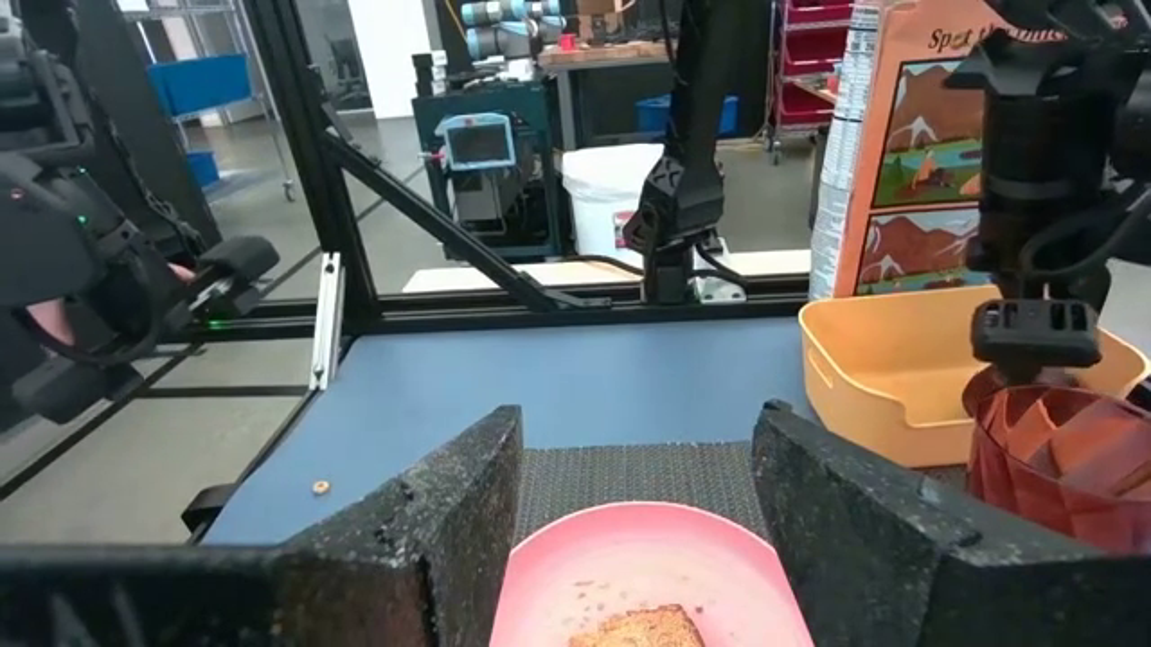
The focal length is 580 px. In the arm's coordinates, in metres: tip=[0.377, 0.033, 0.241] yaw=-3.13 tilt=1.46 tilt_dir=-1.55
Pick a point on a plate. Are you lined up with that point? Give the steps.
Plate: at (633, 556)
Going straight down, the gripper lands: below the picture
Error right in the picture ≈ 0.000 m
Error up in the picture ≈ 0.170 m
Picture right, in the arm's axes = (cos(yaw), sin(yaw)) = (cos(-3.13), sin(-3.13)) = (-1.000, -0.012)
Picture up, in the arm's axes = (-sin(yaw), cos(yaw)) = (0.012, -1.000)
Move = error right × picture right + error up × picture up = 0.000 × (-1.000, -0.012) + 0.170 × (0.012, -1.000) = (0.002, -0.170) m
Goal = tip + move = (0.377, 0.033) + (0.002, -0.170) = (0.379, -0.137) m
Length of the move = √(0.002² + (-0.170)²) = 0.170 m
Lined up (within 0.02 m)? 0.170 ≥ 0.02, so no
